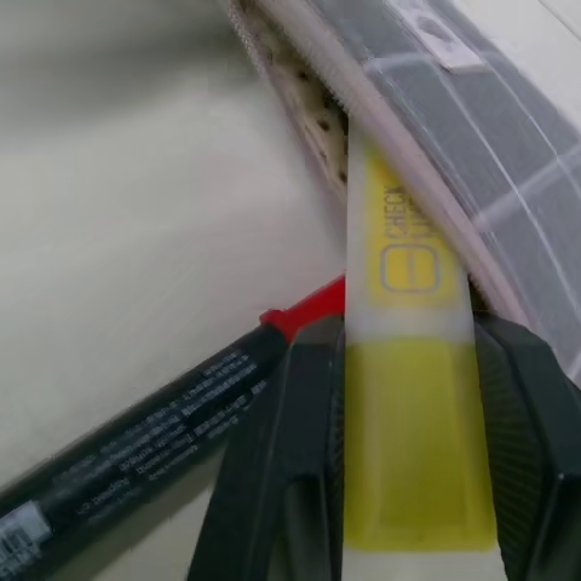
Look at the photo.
The highlighter — how wide is it in reality? Give it in mm. Digits only. -> 23
How far is the highlighter from where the picture was taken? Give it in mm. Digits only. -> 81
Longest side of the highlighter — how long? Give it in mm. Digits only. -> 63
